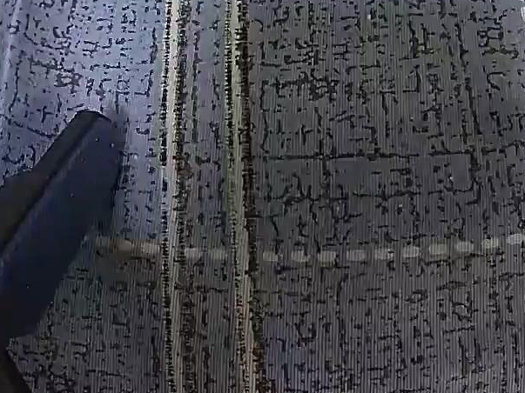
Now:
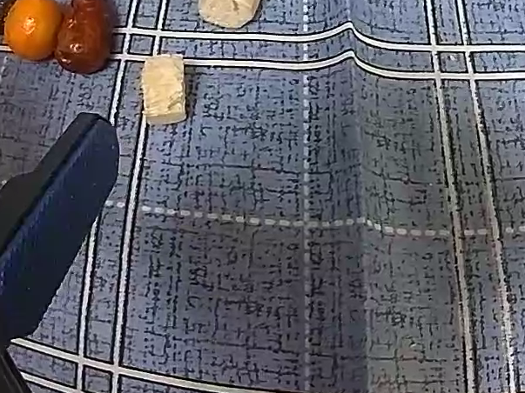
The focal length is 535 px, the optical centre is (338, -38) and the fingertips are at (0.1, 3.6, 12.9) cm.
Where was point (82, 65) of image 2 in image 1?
out of view
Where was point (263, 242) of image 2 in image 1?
out of view
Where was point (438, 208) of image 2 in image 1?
[144, 201]
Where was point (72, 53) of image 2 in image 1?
out of view
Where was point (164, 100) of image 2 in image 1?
out of view
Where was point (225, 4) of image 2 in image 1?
out of view
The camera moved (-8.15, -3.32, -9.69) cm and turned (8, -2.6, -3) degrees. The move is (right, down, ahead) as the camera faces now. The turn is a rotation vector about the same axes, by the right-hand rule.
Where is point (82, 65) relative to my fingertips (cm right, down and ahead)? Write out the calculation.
Match in image 1: out of view, so can't triangulate
Estimated depth ≈ 22.1 cm
Right of the camera ≈ -11.7 cm
Down from the camera ≈ 4.7 cm
From the fingertips = (right, down, depth) - fingertips = (-11.7, 4.7, 22.1) - (0.1, 3.6, 12.9) = (-11.8, 1.1, 9.2) cm
Is that point where the fingertips would close? no
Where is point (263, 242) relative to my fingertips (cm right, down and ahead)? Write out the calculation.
Match in image 1: out of view, so can't triangulate
Estimated depth ≈ 18.5 cm
Right of the camera ≈ -2.9 cm
Down from the camera ≈ 10.8 cm
From the fingertips = (right, down, depth) - fingertips = (-2.9, 10.8, 18.5) - (0.1, 3.6, 12.9) = (-3.0, 7.2, 5.6) cm
Is that point where the fingertips would close? no
